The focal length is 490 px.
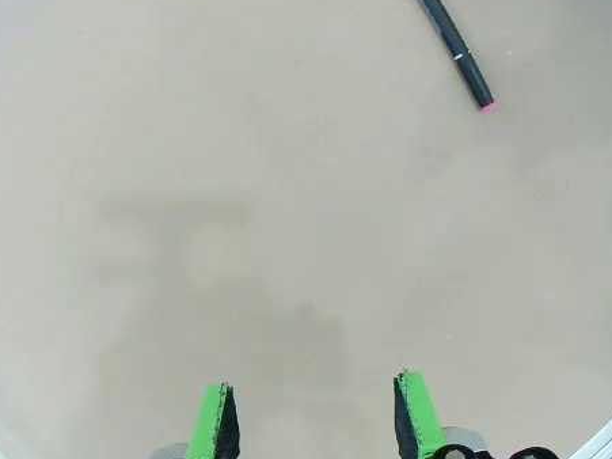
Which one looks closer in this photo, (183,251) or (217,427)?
(217,427)

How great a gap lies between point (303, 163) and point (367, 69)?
6.4 cm

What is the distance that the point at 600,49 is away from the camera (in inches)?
10.57

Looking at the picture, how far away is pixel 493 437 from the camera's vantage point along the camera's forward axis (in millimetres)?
301

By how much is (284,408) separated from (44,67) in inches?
10.02

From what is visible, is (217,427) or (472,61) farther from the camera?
(472,61)

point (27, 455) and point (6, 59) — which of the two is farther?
point (27, 455)

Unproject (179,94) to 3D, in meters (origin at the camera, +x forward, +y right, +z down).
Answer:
(0.261, -0.069, -0.076)

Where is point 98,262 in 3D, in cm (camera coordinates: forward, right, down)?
(27.0, -12.2, 1.8)

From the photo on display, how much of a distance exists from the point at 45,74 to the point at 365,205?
0.204m

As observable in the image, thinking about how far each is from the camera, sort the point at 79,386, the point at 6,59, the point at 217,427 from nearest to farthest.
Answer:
the point at 217,427 < the point at 6,59 < the point at 79,386

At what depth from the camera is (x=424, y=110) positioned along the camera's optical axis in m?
0.269

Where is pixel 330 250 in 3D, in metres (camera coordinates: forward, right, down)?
(0.277, 0.014, 0.012)

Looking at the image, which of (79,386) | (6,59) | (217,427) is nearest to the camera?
(217,427)

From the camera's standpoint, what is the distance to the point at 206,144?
0.871ft

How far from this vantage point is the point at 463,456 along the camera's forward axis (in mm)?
96

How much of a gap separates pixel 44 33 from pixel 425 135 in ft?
0.765

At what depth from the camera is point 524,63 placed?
268 mm

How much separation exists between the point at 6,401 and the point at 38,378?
0.037 meters

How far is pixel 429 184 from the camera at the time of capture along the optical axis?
27.5 centimetres

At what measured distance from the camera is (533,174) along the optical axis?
27.8cm

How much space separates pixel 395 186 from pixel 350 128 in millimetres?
41

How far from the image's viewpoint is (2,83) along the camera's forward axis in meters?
0.252
